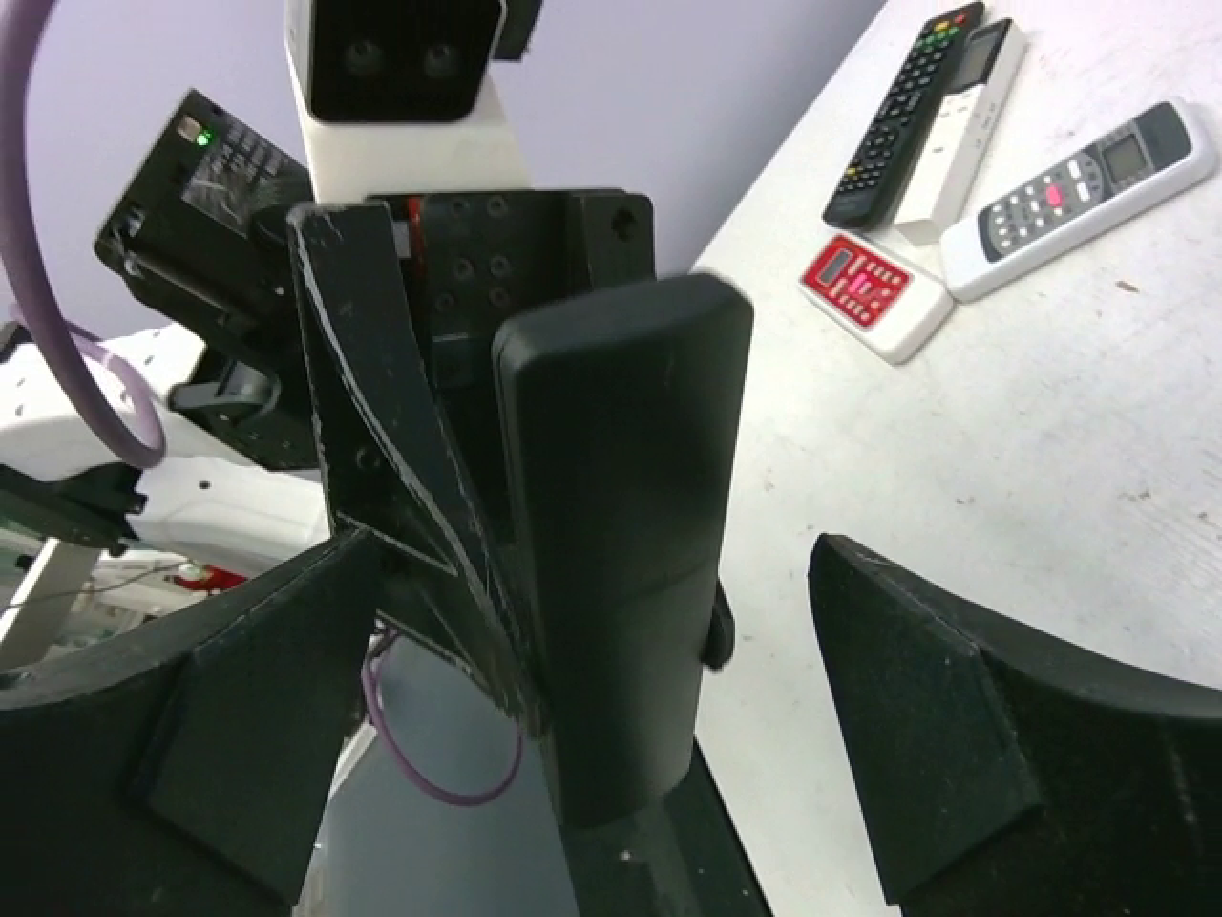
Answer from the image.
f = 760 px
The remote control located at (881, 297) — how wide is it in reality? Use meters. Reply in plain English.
I'd say 0.054 metres.
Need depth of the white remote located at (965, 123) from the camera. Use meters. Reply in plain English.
Close to 0.473 metres.
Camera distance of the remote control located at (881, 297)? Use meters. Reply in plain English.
0.480 metres or so.
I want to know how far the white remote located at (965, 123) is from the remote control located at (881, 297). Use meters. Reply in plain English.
Close to 0.122 metres.
